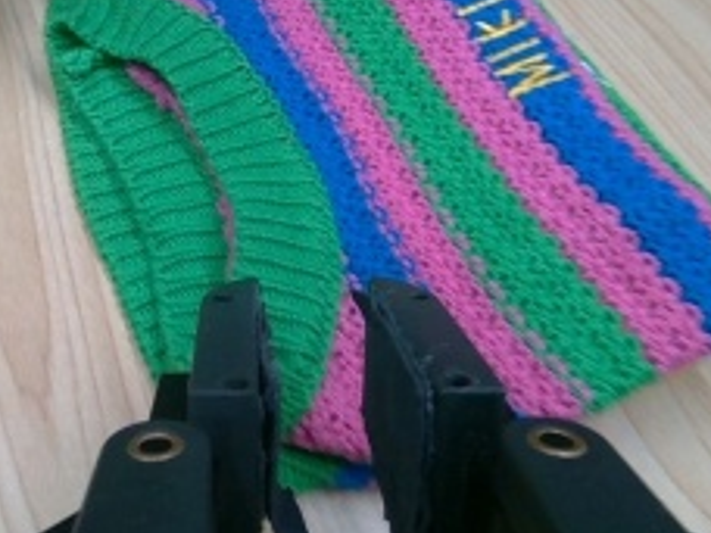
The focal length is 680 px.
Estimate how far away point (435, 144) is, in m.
0.16
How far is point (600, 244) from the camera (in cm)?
14.2
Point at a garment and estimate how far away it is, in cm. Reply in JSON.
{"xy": [472, 148], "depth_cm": 15.5}
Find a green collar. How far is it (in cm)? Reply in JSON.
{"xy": [191, 179], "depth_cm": 15.8}
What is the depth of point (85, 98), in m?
0.17
